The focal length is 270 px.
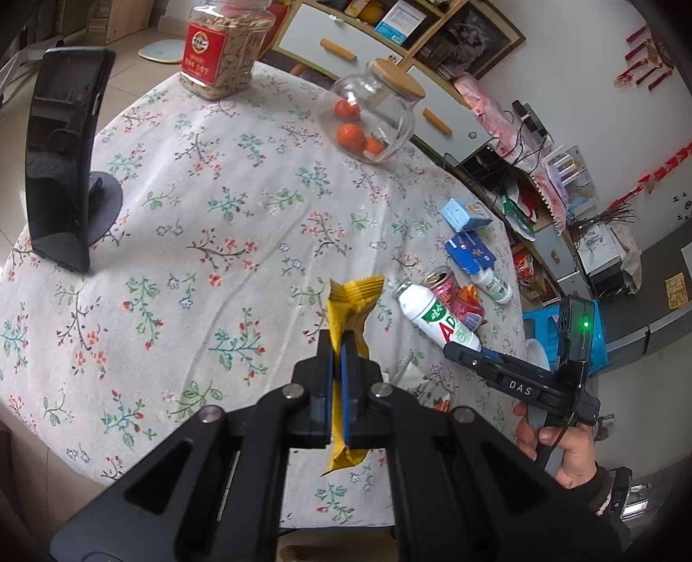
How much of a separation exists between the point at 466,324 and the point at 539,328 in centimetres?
114.1

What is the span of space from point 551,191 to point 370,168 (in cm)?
104.8

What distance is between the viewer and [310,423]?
64 millimetres

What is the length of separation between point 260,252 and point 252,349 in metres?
0.08

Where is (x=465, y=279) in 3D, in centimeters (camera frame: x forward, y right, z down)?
(38.1, 20.2, 1.3)

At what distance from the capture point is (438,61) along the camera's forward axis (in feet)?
2.06

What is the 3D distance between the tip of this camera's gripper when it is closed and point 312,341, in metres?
0.09

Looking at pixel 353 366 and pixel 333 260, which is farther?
pixel 333 260

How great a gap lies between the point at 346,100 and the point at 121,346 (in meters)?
0.35

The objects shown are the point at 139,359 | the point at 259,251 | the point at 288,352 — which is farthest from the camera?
the point at 259,251

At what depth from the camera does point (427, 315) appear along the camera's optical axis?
10.17 inches

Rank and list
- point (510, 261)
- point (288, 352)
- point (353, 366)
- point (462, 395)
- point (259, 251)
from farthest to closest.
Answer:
1. point (510, 261)
2. point (462, 395)
3. point (259, 251)
4. point (288, 352)
5. point (353, 366)

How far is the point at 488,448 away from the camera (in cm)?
4.8

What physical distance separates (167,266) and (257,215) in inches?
3.74

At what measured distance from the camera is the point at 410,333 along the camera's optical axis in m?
0.28

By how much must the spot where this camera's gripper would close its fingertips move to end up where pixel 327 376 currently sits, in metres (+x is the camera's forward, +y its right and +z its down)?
(-0.049, -0.003, -0.001)

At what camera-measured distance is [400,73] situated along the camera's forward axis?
0.898ft

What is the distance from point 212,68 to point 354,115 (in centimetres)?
19.1

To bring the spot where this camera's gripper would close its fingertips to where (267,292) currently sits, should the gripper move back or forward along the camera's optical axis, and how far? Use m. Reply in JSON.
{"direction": "forward", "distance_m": 0.081}

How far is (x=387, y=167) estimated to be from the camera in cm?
37.1

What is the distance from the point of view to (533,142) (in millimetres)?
777

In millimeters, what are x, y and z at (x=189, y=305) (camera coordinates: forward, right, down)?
(175, -109, 25)

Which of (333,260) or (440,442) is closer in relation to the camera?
(440,442)

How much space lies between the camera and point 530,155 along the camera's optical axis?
757mm

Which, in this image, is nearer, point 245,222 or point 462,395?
point 245,222

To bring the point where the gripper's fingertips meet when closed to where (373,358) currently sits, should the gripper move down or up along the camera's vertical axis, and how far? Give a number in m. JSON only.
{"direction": "down", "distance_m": 0.046}

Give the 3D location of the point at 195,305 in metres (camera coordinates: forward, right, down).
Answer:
(0.178, -0.105, 0.025)
